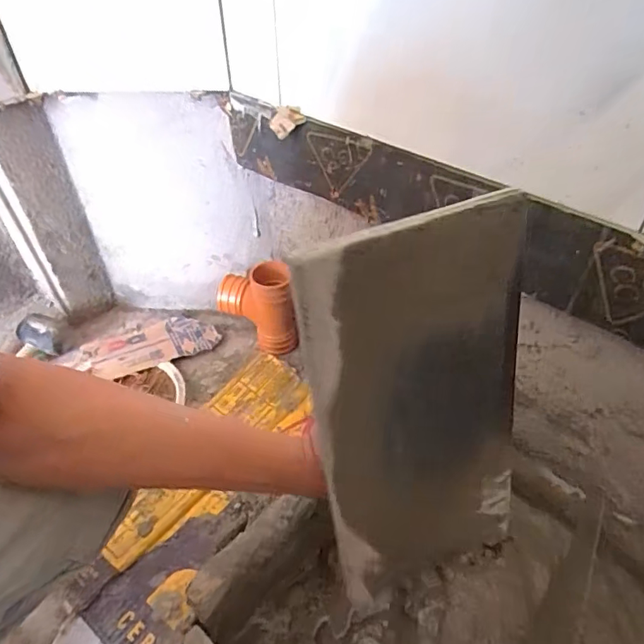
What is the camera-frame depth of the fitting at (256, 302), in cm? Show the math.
Edge pixels: (268, 260), (269, 353)
Physical size across the line of sight: about 15.1 cm
Size in the image = sqrt((269 - 268)^2 + (353 - 260)^2) = 93 px
Focal length: about 500 px
Depth = focal length * physical size / size in the image = 500 * 15.1 / 93 = 81.2 cm
